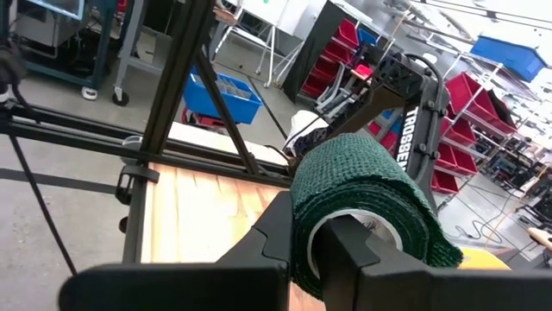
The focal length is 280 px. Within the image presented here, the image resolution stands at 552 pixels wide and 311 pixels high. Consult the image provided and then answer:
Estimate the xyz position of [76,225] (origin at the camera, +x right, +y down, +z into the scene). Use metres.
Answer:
(-0.885, 0.296, 1.216)

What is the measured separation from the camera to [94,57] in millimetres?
2076

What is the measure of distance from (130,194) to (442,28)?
5370 mm

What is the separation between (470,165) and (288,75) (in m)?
2.951

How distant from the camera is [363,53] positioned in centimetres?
412.9

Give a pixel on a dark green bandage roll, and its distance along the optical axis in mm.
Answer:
(362,194), 84 mm

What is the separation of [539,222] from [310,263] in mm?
5712

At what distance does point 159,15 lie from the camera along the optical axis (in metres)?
2.877

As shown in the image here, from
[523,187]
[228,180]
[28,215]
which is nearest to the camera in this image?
[228,180]

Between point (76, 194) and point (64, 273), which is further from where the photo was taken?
point (76, 194)

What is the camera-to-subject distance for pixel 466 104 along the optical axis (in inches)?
104.67

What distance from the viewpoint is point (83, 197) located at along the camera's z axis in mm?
1342

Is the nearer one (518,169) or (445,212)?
(445,212)

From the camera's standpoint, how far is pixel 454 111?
108.44 inches

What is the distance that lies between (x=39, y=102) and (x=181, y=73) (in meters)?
1.850

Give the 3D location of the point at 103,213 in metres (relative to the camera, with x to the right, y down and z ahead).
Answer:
(-0.831, 0.268, 1.326)

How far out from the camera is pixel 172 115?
486 mm

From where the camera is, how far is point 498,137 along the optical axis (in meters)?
3.156
